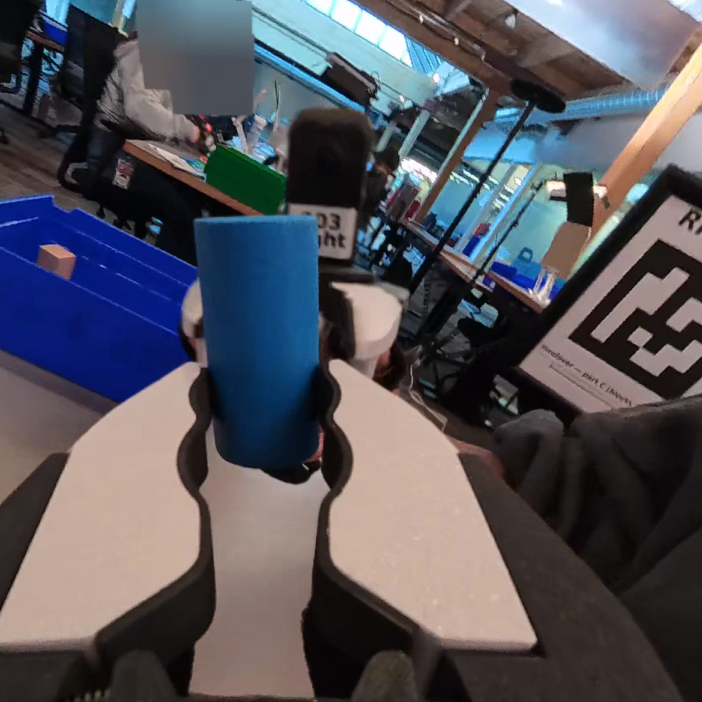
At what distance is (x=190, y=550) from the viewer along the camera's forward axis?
0.220ft

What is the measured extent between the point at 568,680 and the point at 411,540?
25 millimetres

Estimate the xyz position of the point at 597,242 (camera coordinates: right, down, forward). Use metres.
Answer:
(2.278, -0.984, 5.350)

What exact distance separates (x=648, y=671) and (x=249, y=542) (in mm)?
366

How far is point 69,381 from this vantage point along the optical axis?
1.423 ft

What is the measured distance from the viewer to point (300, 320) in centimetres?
11.6

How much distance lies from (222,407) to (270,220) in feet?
0.151

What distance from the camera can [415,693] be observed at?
54 millimetres

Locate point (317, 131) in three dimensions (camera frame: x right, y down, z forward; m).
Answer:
(-0.022, -0.111, 0.267)

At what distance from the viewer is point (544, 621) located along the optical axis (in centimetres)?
6.6

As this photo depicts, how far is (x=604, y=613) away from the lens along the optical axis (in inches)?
2.69

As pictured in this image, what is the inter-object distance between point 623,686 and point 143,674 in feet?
0.186

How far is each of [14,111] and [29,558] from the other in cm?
574.3

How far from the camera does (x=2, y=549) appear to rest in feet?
0.204

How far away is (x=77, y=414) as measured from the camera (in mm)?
400

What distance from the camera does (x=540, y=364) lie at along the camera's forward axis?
74.0 cm

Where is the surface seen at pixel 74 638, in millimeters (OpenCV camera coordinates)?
(-35, 37, 53)
